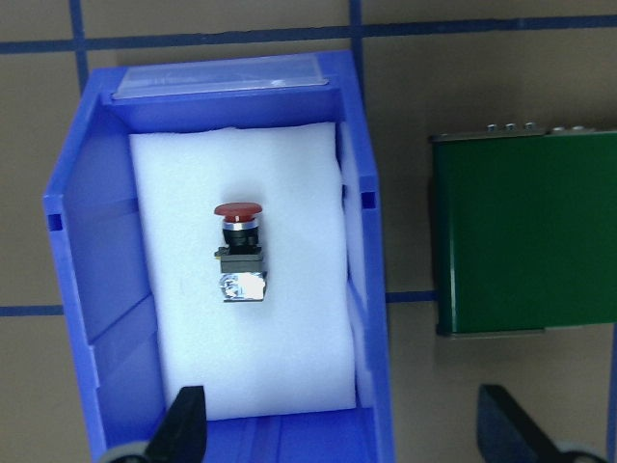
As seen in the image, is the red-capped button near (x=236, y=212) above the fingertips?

yes

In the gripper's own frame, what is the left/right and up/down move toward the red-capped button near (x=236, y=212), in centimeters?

left by 7.1 cm / up by 5.2 cm

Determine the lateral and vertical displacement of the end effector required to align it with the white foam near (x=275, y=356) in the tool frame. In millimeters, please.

left by 46 mm / down by 76 mm

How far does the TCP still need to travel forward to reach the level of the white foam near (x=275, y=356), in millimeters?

224 mm

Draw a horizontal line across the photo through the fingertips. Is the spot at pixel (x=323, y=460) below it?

yes

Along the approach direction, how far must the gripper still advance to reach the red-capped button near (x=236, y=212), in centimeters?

18.8 cm

